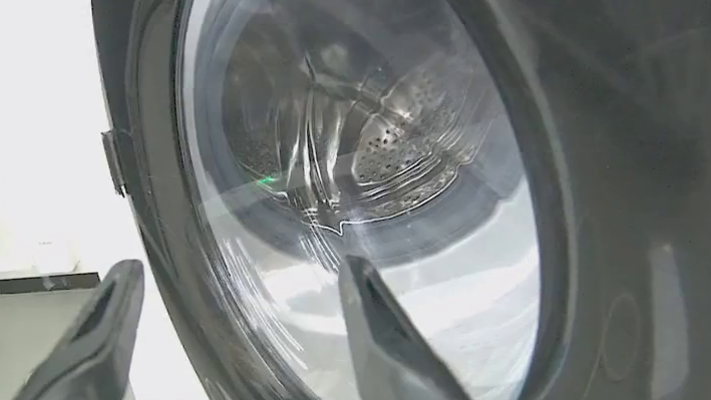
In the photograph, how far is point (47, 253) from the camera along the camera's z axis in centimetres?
102.4

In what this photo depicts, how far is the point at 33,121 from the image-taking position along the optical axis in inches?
36.75

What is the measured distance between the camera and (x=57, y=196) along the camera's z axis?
3.275 ft

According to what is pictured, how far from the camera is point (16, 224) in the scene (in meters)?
1.010

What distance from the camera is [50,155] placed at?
3.166 ft

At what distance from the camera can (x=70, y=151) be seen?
967 millimetres
